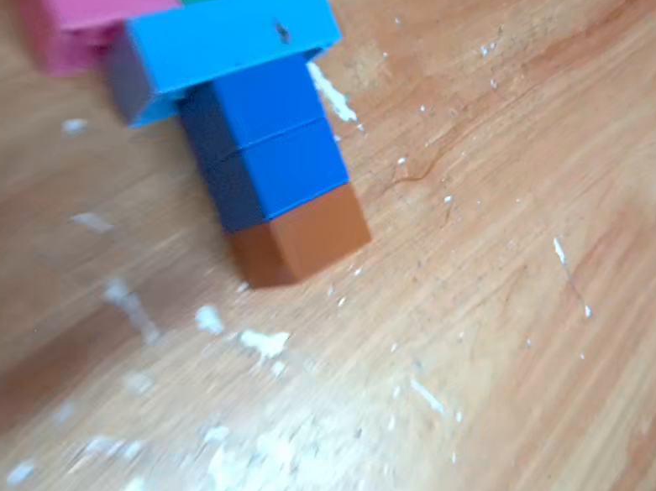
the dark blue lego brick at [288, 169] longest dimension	4.1 cm
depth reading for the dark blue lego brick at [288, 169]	16.5 cm
